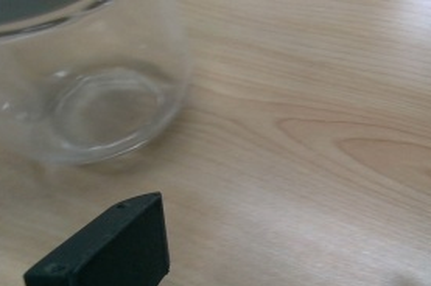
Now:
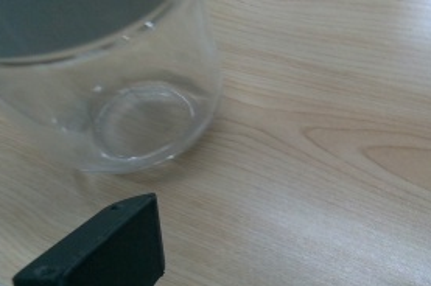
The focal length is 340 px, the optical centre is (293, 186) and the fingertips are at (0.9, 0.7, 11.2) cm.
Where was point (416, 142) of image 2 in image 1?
[391, 135]
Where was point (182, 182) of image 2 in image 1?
[148, 174]
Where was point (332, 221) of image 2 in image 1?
[304, 215]
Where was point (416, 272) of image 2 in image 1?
[388, 267]
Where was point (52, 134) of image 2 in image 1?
[6, 121]
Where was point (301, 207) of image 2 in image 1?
[272, 200]
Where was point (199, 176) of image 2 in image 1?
[166, 168]
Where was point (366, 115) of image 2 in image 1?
[342, 107]
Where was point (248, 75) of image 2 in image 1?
[220, 64]
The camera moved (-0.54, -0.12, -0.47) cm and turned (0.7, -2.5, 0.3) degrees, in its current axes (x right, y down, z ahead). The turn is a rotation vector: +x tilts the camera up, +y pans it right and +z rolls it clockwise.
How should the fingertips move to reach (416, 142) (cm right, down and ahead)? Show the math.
Same point in image 1: (391, 135)
Lens distortion: small
Without the rotation = (391, 135) rotated by (-0.7, 2.5, -0.3) degrees = (407, 138)
Parallax in x = 407 - 416 = -9 px, too small to triangulate
Depth: about 15.2 cm
Right of the camera = (x - centre x) * depth / focal length = (416 - 293) * 15.2 / 340 = 5.5 cm
Down from the camera = (y - centre y) * depth / focal length = (142 - 186) * 15.2 / 340 = -2.0 cm
Offset = (right, down, depth) - fingertips = (5.5, -2.0, 15.2) - (0.9, 0.7, 11.2) = (4.6, -2.7, 4.0) cm
Between the fingers? no
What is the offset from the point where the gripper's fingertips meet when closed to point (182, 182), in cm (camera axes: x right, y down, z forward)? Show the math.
Same point in image 1: (148, 174)
Lens distortion: small
Without the rotation = (148, 174) rotated by (-0.7, 2.5, -0.3) degrees = (165, 179)
Parallax in x = 165 - 182 = -17 px
Pixels from centre = 165 - 293 = -128 px
Depth = (focal length * move right - pixels from centre * move ahead) / parallax = (340 * (-0.54) - (-128) * (-0.47)) / (-17) = (-183.6 - 60.16) / (-17) = -243.76 / (-17) = 14.3 cm
Right of the camera = (x - centre x) * depth / focal length = (182 - 293) * 14.3 / 340 = -4.7 cm
Down from the camera = (y - centre y) * depth / focal length = (182 - 186) * 14.3 / 340 = -0.2 cm
Offset = (right, down, depth) - fingertips = (-4.7, -0.2, 14.3) - (0.9, 0.7, 11.2) = (-5.6, -0.9, 3.1) cm
Between the fingers? no
